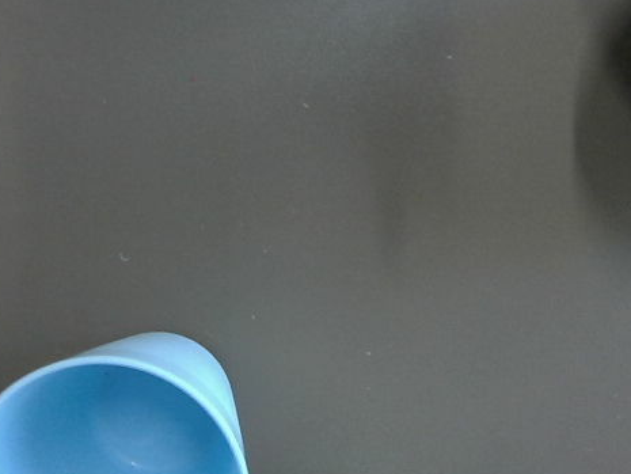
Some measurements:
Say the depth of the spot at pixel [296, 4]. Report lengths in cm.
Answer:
24.1
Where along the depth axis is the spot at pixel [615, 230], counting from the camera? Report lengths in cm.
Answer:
25.4
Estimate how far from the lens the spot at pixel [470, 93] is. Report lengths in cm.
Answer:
24.7
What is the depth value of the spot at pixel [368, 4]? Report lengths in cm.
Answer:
24.3
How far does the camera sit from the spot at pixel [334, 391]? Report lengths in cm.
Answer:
25.0
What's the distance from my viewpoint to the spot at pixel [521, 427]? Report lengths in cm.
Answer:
25.5
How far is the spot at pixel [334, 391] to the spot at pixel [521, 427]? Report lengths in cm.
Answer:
7.5
